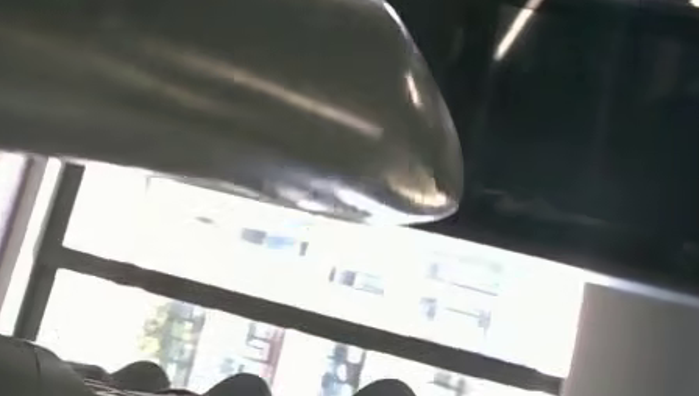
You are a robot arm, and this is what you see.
the point at (89, 254) distance to camera ... 1.7 m
the point at (540, 201) distance to camera ... 0.3 m
the point at (83, 234) distance to camera ... 1.7 m
the point at (166, 326) distance to camera ... 1.7 m
the point at (667, 70) distance to camera ... 0.3 m
the point at (70, 303) distance to camera ... 1.7 m
Euclidean distance the point at (166, 326) to the point at (89, 254) ... 0.3 m
distance between the point at (83, 234) and the point at (578, 19) ... 1.6 m
